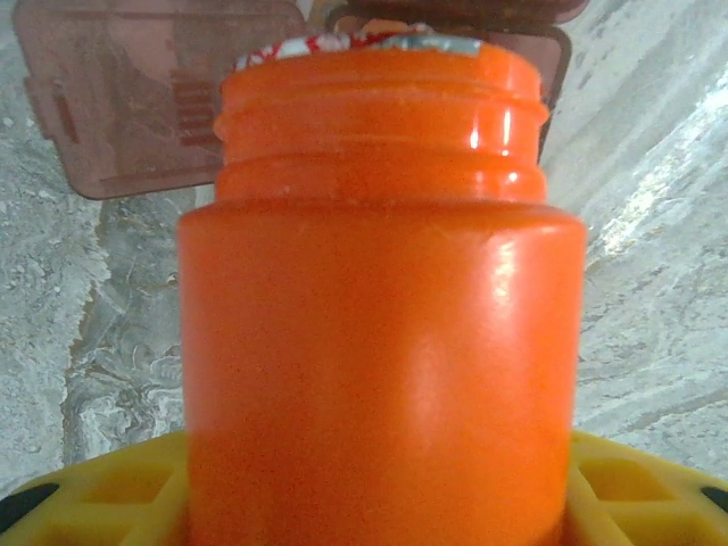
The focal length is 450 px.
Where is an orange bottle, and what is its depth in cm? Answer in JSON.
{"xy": [380, 270], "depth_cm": 4.9}
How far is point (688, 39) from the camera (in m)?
0.079
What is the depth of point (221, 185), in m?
0.061
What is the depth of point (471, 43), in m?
0.053
